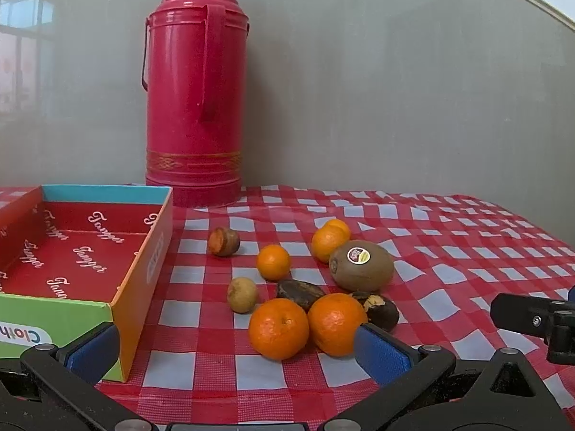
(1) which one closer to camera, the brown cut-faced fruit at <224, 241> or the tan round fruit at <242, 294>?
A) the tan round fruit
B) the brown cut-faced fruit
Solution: A)
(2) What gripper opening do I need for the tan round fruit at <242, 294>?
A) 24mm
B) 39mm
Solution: A)
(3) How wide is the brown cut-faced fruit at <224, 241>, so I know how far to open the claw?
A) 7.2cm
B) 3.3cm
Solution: B)
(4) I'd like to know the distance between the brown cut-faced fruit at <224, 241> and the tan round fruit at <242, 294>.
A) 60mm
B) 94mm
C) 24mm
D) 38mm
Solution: B)
